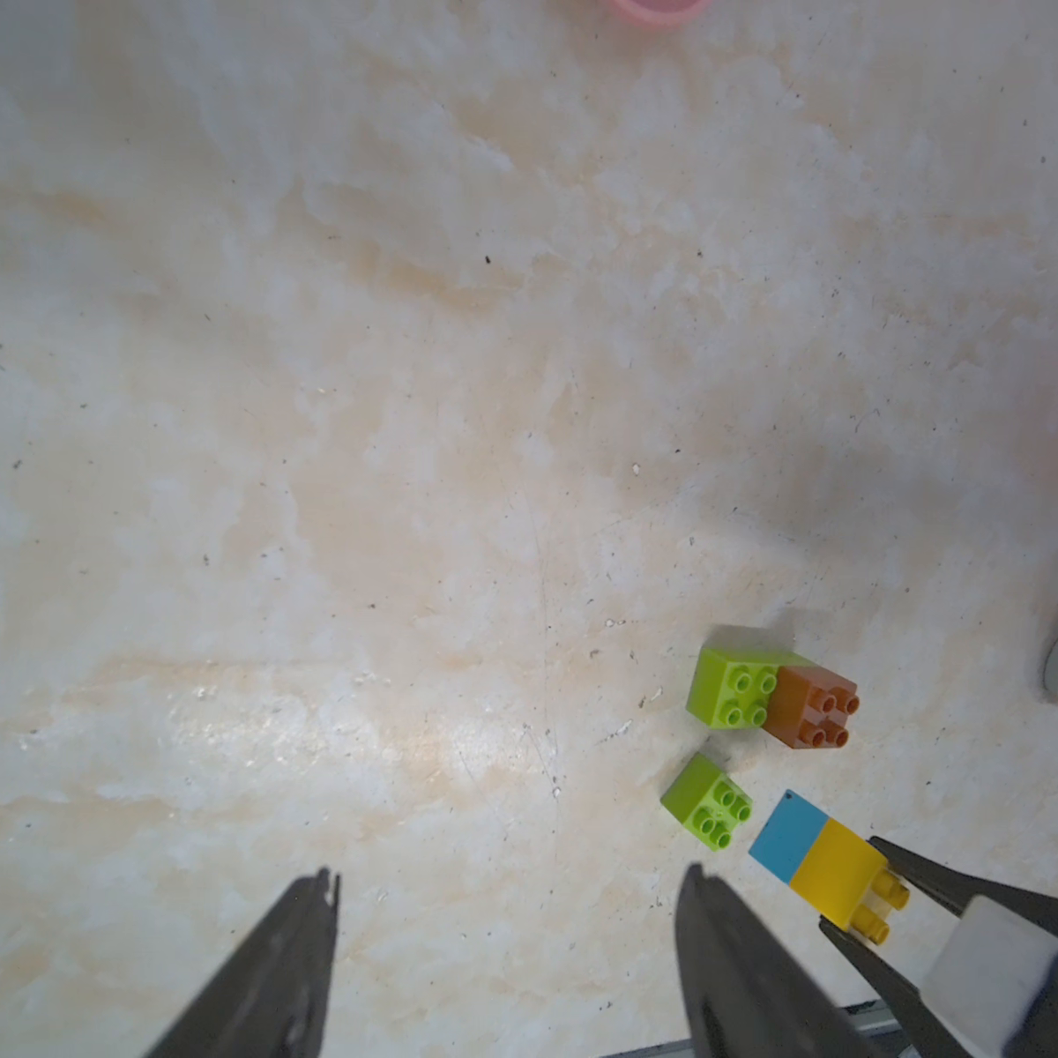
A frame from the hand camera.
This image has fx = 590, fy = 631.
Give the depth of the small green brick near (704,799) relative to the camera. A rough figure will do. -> 11 in.
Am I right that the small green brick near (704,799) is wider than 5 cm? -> No.
